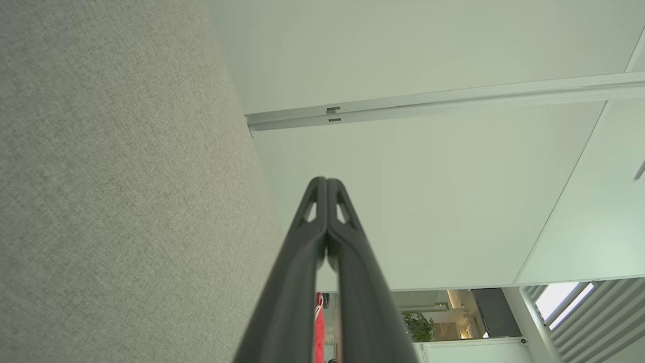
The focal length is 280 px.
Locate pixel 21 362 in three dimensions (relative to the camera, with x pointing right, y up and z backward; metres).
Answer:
(-0.134, -0.081, -0.114)

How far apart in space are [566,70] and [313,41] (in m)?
0.593

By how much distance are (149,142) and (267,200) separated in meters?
0.260

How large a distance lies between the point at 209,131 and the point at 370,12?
48.3cm

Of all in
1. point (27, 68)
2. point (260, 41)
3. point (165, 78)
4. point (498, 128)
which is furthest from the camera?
point (498, 128)

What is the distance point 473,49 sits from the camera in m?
0.619

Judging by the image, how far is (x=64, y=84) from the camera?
0.442 feet

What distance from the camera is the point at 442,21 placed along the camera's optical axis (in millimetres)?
585

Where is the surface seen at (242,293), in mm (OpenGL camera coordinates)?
(-93, -129, -324)

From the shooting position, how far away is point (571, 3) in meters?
0.554

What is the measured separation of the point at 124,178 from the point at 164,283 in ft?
0.272

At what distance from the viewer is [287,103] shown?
726 millimetres

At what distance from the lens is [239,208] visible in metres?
0.328

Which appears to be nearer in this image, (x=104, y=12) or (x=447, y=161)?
(x=104, y=12)

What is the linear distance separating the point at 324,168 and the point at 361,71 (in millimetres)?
311

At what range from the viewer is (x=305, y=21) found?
59.4 centimetres

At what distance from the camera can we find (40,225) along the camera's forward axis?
12.3cm

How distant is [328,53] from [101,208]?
1.940 feet

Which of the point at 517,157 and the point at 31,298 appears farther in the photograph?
the point at 517,157

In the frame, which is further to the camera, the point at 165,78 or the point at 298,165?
the point at 298,165

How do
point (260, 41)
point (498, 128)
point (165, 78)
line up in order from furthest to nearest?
point (498, 128), point (260, 41), point (165, 78)

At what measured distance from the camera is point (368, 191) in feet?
2.886

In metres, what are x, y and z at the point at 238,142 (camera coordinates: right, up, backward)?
(-0.104, 0.049, -0.342)
